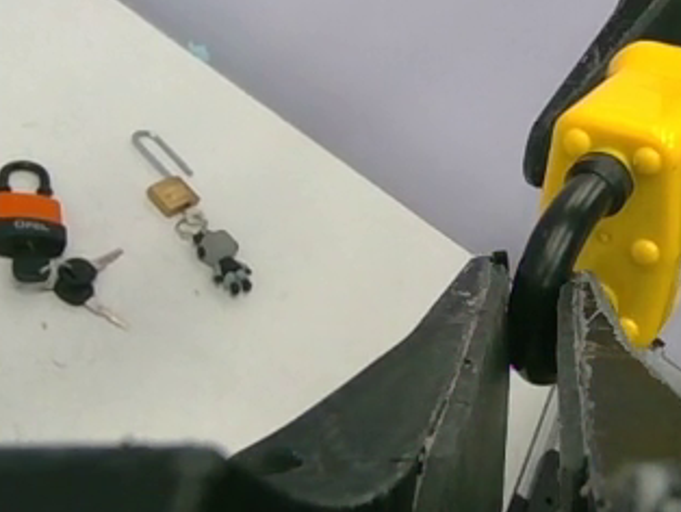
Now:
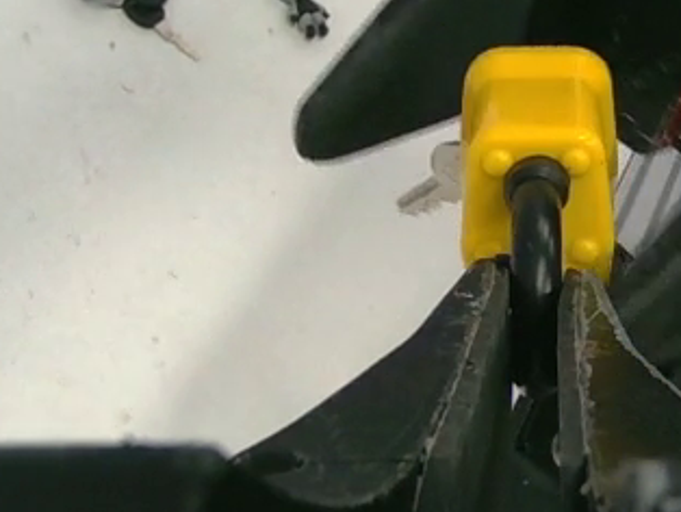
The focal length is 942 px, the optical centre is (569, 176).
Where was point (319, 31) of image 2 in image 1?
[243, 287]
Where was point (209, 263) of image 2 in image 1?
out of view
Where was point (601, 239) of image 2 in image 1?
moved
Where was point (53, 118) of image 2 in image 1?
out of view
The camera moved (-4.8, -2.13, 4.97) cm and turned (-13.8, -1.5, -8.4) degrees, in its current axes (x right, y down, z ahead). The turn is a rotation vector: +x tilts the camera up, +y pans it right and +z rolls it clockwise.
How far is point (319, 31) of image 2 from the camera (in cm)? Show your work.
Same point in image 1: (243, 287)
Lens distortion: small
Corrected for the turn = (243, 287) rotated by (13.8, 1.5, 8.4) degrees = (272, 13)
Parallax in x = 272 - 319 = -47 px
Pixels from centre = 272 - 569 = -297 px
Depth = (focal length * move right - pixels from centre * move ahead) / parallax = (942 * (-4.8) - (-297) * 4.97) / (-47) = (-4521.6 - (-1476.09)) / (-47) = -3045.51 / (-47) = 64.8 cm
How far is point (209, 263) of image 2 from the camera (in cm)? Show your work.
Same point in image 1: out of view, so can't triangulate
Depth ~ 53.5 cm
